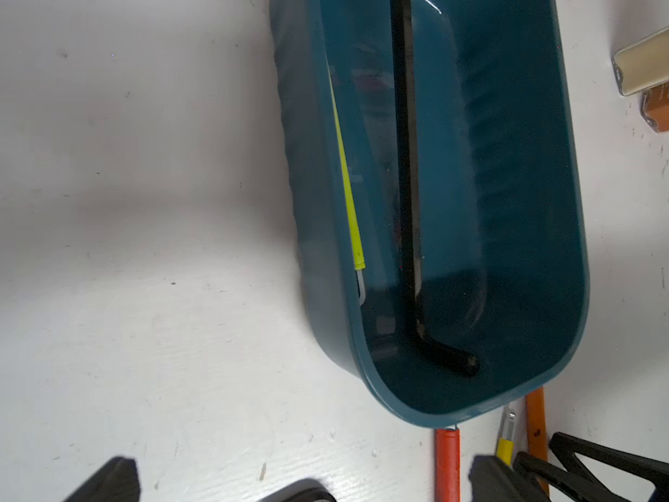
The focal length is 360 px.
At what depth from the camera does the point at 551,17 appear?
225 mm

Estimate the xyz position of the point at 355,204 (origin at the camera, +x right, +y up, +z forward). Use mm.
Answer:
(12, 26, 223)

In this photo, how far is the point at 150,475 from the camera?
156 millimetres

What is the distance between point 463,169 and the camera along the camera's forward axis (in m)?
0.268

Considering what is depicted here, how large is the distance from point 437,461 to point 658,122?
41.2cm

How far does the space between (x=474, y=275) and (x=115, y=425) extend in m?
0.232

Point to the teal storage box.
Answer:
(297,171)

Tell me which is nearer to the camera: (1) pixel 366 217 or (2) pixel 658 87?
(1) pixel 366 217

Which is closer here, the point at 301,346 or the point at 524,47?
the point at 301,346

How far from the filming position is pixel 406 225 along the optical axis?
22.3 cm

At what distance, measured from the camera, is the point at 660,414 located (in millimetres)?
393

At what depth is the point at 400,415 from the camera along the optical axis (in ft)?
0.485

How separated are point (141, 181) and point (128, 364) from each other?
79 millimetres

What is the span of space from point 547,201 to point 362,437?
0.570 feet

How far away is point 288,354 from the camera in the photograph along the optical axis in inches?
7.69

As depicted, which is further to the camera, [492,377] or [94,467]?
[492,377]

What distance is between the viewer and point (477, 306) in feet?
0.855

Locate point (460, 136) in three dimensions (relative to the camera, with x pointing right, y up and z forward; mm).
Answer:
(88, 76, 269)

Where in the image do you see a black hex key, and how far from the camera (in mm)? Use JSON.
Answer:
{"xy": [408, 171], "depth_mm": 218}
